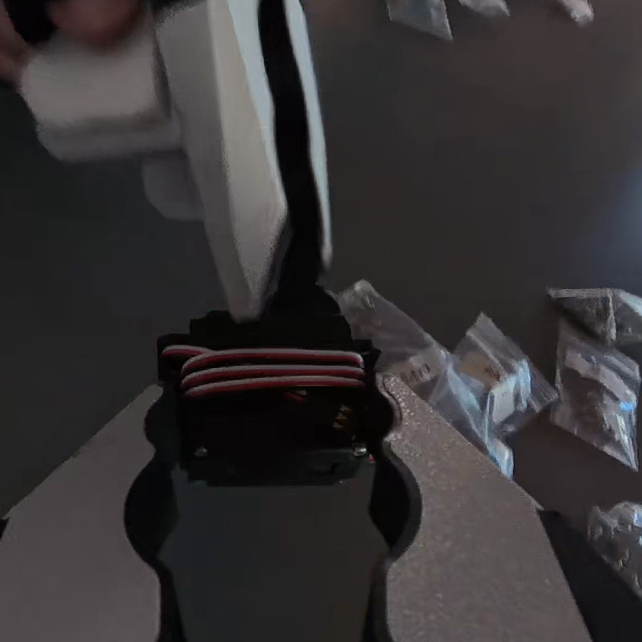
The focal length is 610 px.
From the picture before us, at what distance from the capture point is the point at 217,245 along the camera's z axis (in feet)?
0.468

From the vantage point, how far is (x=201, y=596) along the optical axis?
14.4 centimetres

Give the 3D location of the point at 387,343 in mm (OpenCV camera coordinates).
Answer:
(23, 12, 224)

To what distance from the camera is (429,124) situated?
1.110 ft

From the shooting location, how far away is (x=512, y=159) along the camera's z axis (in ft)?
1.147

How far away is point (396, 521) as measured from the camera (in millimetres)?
100

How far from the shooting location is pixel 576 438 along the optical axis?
9.21 inches

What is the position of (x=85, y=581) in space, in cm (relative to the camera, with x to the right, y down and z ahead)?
(-3.1, 3.5, 7.4)

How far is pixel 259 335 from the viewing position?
0.148 metres

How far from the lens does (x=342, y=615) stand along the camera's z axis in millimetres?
155

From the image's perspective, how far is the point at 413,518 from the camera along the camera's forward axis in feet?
0.293
